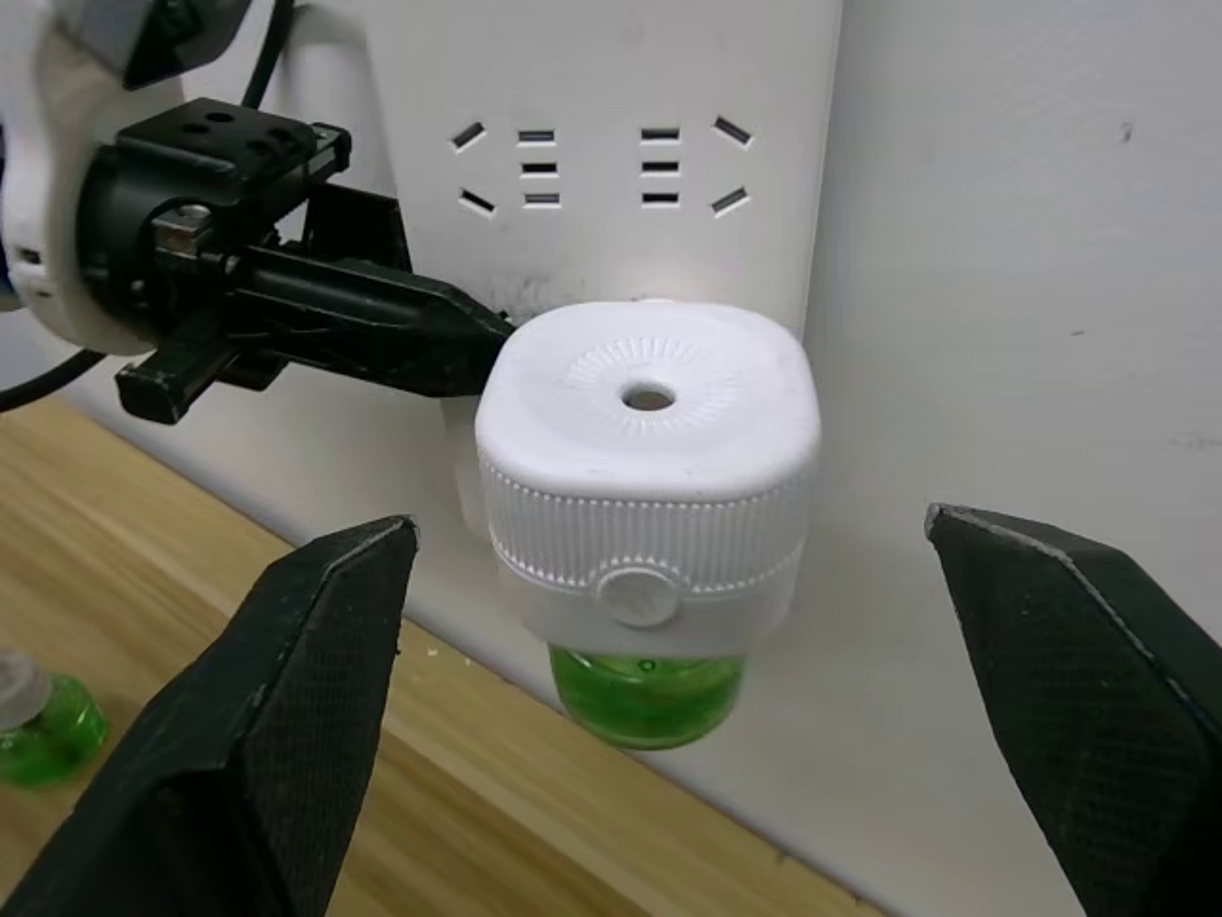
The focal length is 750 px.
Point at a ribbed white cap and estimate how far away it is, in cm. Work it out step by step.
Pixel: (646, 430)
Edges: (484, 479), (810, 479)
Span in the image = 810 - 484 = 326 px
Physical span ≈ 4.7 cm
Depth = focal length · physical span / span in the image = 750 · 4.7 / 326 = 10.8 cm
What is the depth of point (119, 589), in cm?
42.3
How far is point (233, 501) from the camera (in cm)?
50.6
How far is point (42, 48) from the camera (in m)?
0.144
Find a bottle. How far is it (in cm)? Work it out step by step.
Pixel: (52, 726)
Edges: (54, 675), (54, 784)
Span in the image = 784 - 675 = 109 px
Physical span ≈ 4.7 cm
Depth = focal length · physical span / span in the image = 750 · 4.7 / 109 = 32.3 cm
